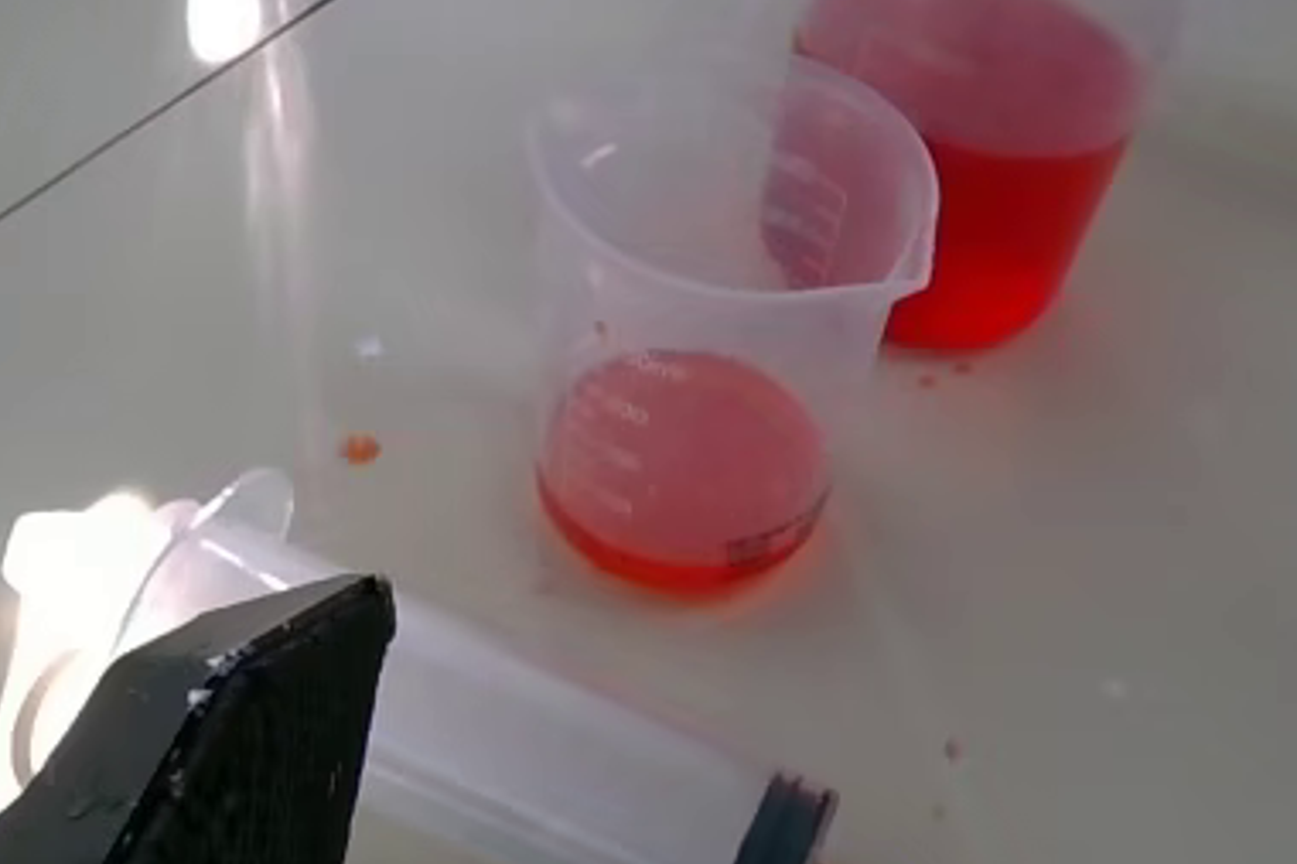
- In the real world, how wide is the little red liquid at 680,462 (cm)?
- 6.0 cm.
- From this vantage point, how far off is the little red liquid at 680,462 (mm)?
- 263 mm.
